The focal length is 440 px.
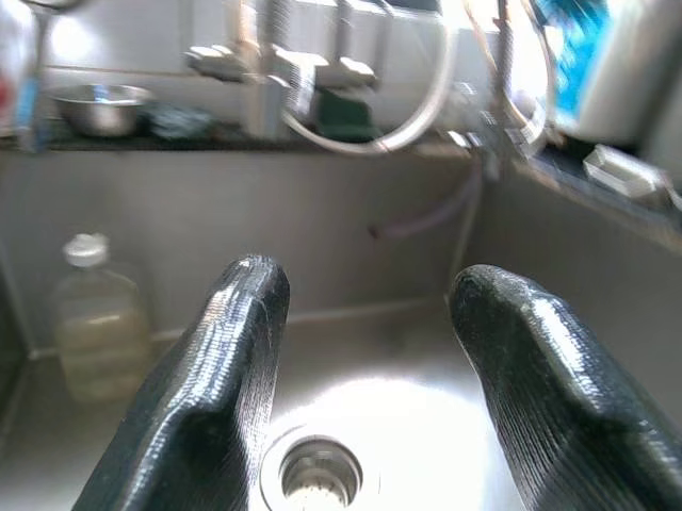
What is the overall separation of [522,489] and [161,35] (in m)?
0.44

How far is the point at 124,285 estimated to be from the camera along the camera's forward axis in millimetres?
382

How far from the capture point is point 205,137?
1.290ft

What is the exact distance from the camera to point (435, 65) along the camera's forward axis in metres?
0.50

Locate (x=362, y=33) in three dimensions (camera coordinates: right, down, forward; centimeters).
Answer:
(2.1, -23.0, 43.6)

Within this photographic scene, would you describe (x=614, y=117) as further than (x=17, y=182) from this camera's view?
Yes

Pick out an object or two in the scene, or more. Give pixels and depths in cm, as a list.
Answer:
- drain (311, 473): 40.2 cm

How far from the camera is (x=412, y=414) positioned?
0.47 meters

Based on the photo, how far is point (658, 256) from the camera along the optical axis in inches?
13.66

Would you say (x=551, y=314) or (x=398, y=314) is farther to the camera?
(x=398, y=314)

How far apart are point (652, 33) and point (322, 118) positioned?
1.094 feet

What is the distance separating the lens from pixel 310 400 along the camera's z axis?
0.46 m

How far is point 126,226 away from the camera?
1.368 ft

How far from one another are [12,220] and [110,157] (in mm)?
102

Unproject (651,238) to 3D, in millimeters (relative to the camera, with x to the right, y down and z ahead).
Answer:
(258, -15, 352)

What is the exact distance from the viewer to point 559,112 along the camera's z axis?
0.50 m

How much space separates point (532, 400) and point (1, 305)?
463mm
